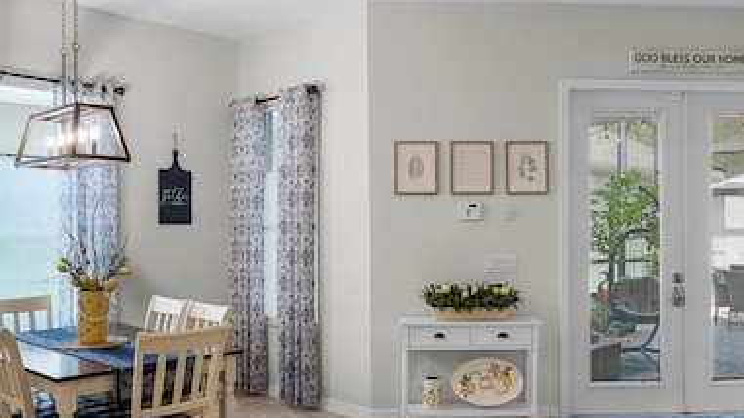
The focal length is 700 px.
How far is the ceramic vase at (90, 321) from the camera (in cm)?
356.1
